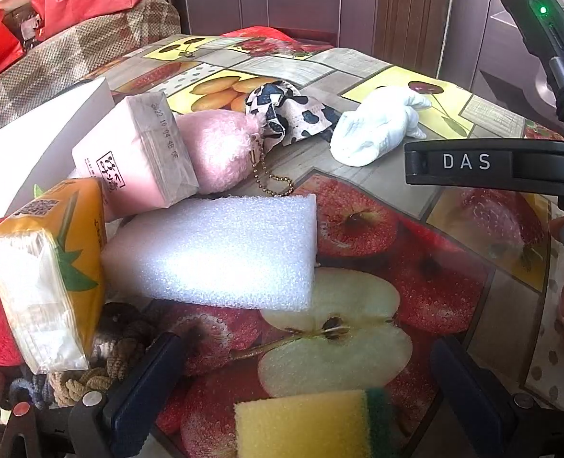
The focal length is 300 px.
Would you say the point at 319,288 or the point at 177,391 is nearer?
the point at 177,391

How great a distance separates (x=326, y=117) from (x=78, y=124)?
8.14 inches

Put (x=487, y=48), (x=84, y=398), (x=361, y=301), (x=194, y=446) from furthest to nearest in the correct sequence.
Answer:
(x=487, y=48) → (x=361, y=301) → (x=194, y=446) → (x=84, y=398)

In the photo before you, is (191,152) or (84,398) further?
(191,152)

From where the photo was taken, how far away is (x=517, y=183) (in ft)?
0.267

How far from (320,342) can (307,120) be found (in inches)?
5.17

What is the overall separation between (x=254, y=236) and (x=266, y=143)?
3.36 inches

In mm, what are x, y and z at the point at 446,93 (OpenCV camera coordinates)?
(169, -150, 254)

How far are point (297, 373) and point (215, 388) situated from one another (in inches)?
1.27

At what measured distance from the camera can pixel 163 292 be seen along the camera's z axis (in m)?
0.105

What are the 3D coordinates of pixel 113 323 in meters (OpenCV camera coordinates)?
(-0.071, 0.037, 0.104)

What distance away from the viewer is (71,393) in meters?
0.073

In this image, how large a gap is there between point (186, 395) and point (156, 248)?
0.058 metres

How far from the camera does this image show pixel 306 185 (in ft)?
0.557

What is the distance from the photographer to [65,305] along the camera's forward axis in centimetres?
7.2

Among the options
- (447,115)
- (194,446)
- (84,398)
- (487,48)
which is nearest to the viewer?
(84,398)

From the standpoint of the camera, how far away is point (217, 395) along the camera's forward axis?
9.7cm

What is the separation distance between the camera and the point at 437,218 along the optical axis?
0.147 metres

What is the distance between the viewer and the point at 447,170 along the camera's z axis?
0.377ft

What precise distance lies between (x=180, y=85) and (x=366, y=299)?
311 millimetres

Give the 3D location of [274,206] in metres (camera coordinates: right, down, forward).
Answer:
(-0.003, -0.009, 0.121)

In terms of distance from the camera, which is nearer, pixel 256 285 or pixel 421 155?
pixel 256 285

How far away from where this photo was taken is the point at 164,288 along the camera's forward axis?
0.336 ft
